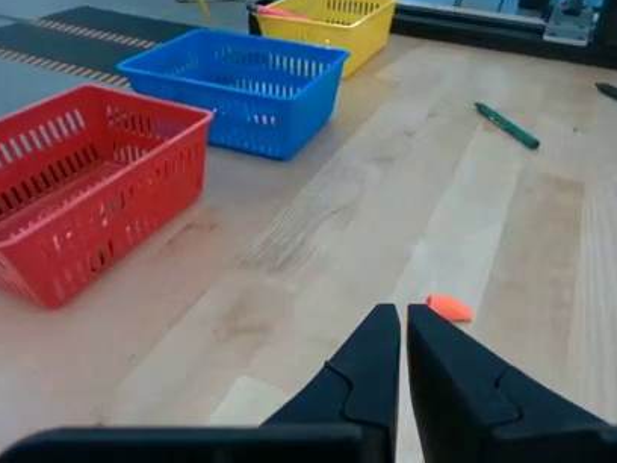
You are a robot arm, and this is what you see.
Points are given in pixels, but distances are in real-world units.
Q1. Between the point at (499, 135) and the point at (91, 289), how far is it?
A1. Just about 33.6 centimetres.

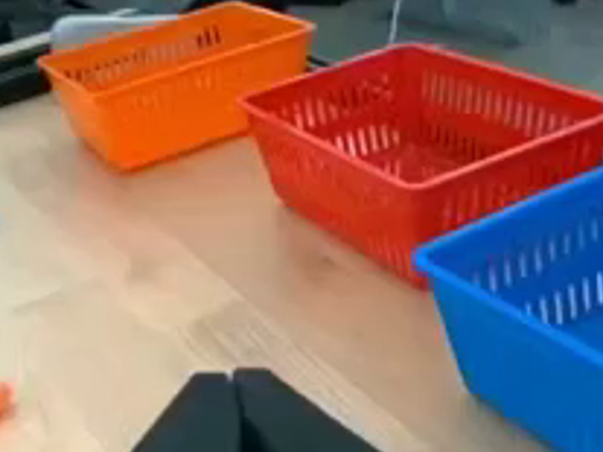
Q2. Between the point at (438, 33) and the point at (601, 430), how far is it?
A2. Just about 321.7 centimetres.

